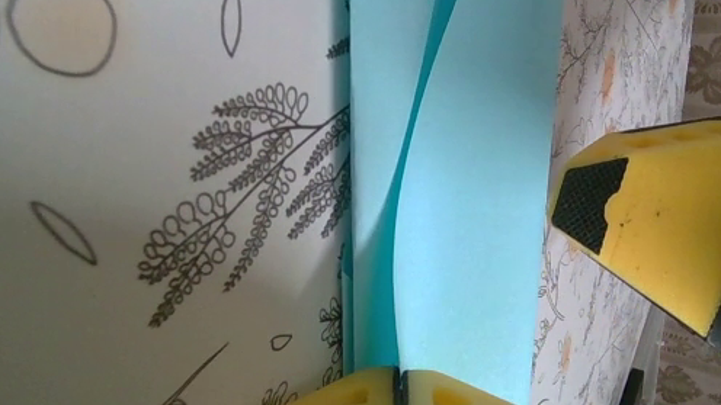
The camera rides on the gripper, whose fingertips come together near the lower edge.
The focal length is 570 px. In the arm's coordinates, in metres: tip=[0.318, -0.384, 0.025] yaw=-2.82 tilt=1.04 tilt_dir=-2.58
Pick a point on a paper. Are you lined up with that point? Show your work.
Paper: pixel (457, 7)
Spot straight below the gripper: (354, 382)
Error right in the image ≈ 0.020 m
Error up in the image ≈ 0.062 m
Image right, in the arm's axes = (cos(yaw), sin(yaw)) = (cos(-2.82), sin(-2.82)) = (-0.949, -0.316)
Image up, in the arm's axes = (-sin(yaw), cos(yaw)) = (0.316, -0.949)
Move = error right * image right + error up * image up = 0.020 * (-0.949, -0.316) + 0.062 * (0.316, -0.949) = (0.001, -0.065) m
Target = tip + move = (0.318, -0.384) + (0.001, -0.065) = (0.319, -0.449) m
Distance to move = sqrt(0.001^2 + (-0.065)^2) = 0.065 m
Lined up (within 0.02 m)? 0.065 >= 0.02, so no
